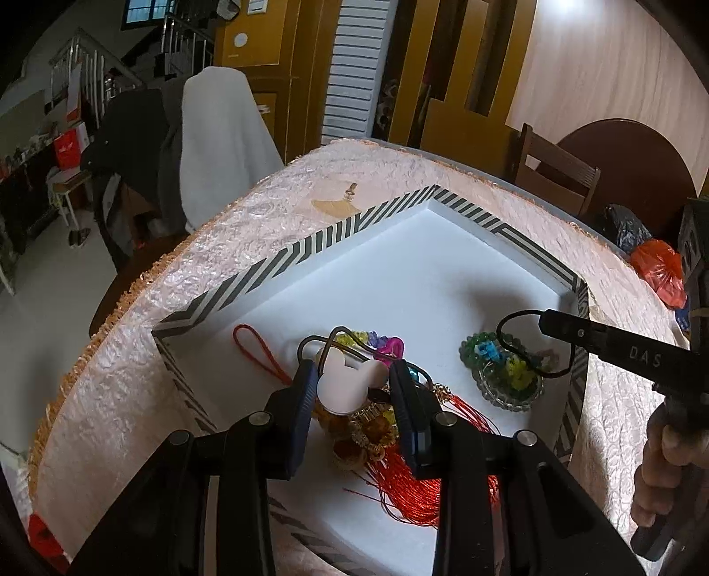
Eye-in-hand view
(1) Find the depth of pixel (429,245). (Unit: mm)
Solution: 271
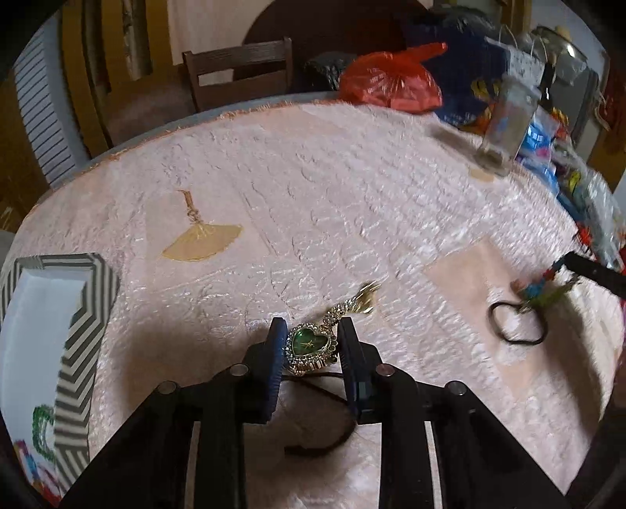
(2) Find the depth of pixel (428,251). (Unit: mm)
Solution: 186
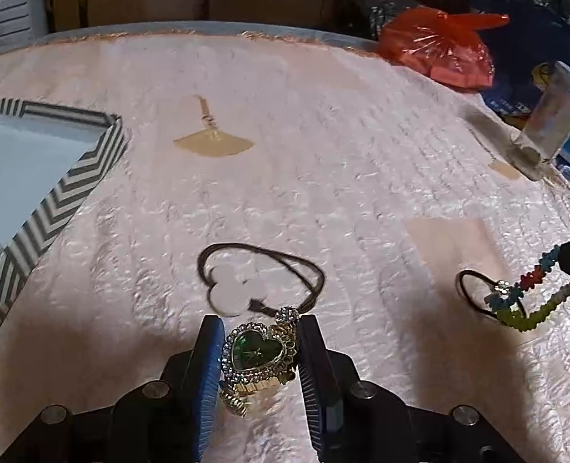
(3) Find the depth of pixel (82,317). (Unit: mm)
Solution: 173
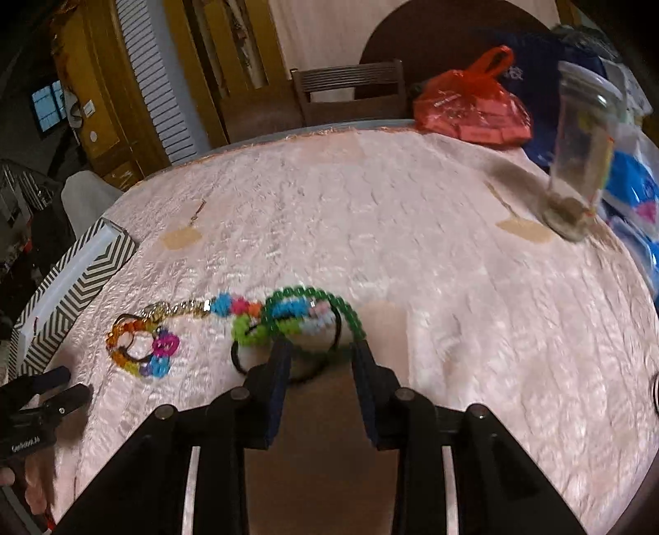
(4) Find the depth of pixel (334,313). (Unit: mm)
Solution: 161
